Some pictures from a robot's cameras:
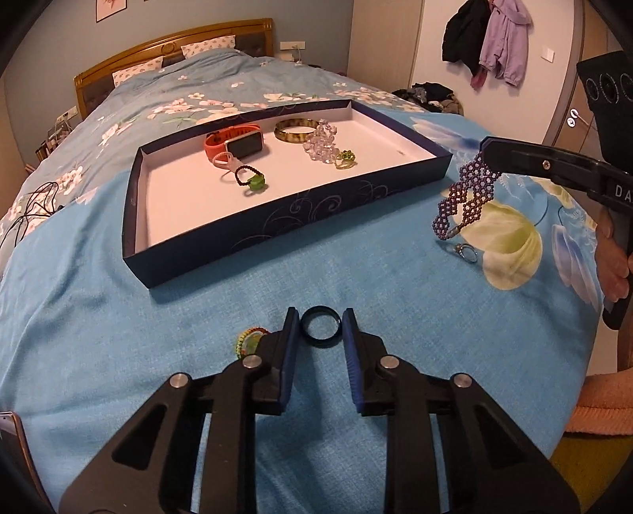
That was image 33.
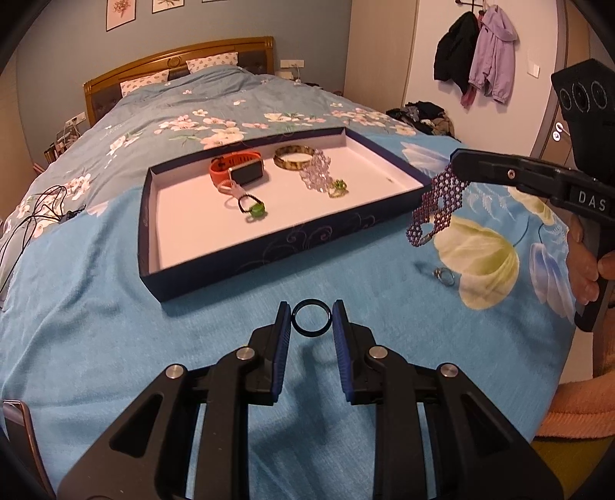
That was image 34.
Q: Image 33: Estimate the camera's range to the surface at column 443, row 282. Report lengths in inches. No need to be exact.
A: 6
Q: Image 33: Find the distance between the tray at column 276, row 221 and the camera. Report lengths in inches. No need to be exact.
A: 6
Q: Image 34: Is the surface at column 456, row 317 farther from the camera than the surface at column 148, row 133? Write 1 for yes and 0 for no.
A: 0
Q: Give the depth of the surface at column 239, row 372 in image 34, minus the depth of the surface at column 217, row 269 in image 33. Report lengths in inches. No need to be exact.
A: -3
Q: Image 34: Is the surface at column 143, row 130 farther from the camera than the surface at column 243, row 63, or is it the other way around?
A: surface at column 243, row 63
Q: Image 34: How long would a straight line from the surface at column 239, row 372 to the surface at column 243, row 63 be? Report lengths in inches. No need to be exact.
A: 89
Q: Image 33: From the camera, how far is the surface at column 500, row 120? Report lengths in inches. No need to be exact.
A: 42
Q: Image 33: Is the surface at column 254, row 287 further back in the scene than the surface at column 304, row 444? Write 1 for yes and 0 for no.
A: 1
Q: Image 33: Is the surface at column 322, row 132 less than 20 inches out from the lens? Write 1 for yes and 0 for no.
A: 1
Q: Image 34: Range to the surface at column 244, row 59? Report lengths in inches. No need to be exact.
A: 59
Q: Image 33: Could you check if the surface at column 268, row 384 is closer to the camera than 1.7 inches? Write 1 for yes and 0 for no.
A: 0
